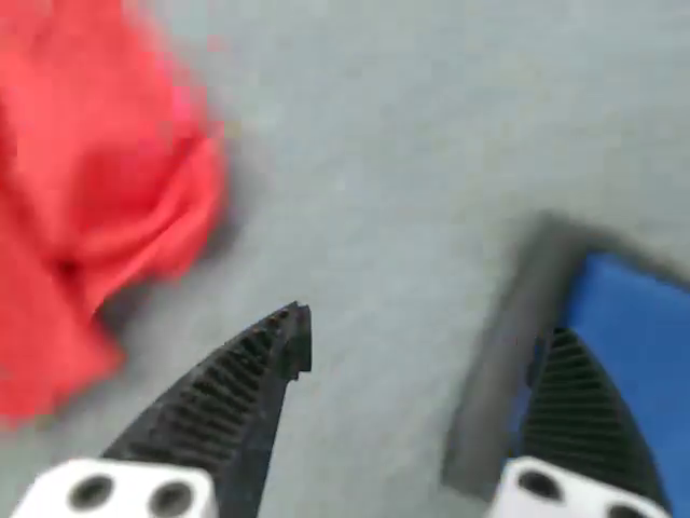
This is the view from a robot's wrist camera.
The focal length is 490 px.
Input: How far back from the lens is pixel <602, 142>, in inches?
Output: roughly 10.0 in
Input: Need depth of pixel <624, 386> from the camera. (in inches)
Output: roughly 9.3 in
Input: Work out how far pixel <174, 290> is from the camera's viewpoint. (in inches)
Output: roughly 9.9 in
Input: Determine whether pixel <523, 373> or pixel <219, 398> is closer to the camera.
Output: pixel <219, 398>
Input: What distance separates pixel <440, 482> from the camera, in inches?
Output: roughly 11.1 in
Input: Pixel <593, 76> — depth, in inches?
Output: roughly 9.7 in
